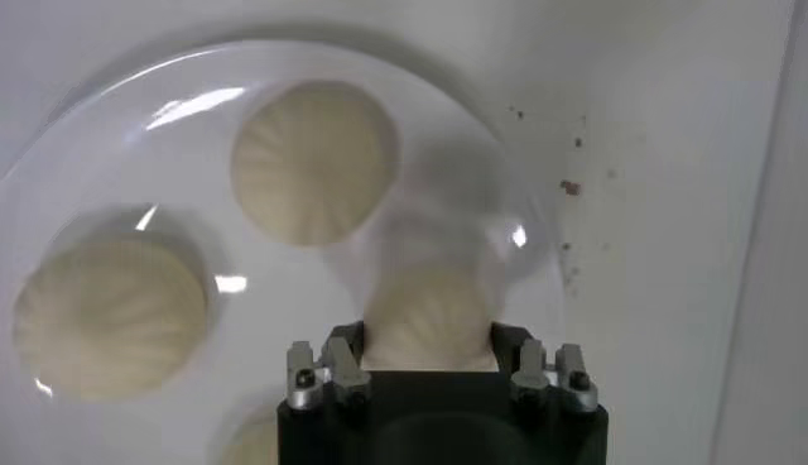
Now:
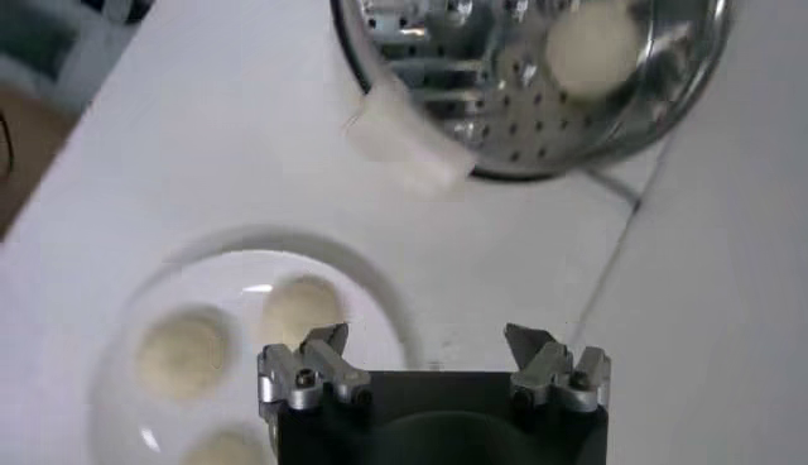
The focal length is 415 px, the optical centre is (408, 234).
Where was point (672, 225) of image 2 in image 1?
out of view
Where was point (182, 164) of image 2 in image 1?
out of view
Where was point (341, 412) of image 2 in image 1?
on the gripper
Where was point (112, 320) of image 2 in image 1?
out of view
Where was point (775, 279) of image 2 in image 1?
out of view
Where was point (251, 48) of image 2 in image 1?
out of view
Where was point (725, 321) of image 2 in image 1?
out of view
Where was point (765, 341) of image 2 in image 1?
out of view
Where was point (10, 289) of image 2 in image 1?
out of view
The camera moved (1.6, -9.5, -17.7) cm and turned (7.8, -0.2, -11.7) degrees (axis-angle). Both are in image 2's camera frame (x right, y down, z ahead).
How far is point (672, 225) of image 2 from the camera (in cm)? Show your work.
In image 1: out of view, so can't triangulate
Depth by eye ≈ 48.6 cm
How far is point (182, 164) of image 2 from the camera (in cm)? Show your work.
In image 1: out of view, so can't triangulate
Depth by eye ≈ 41.0 cm
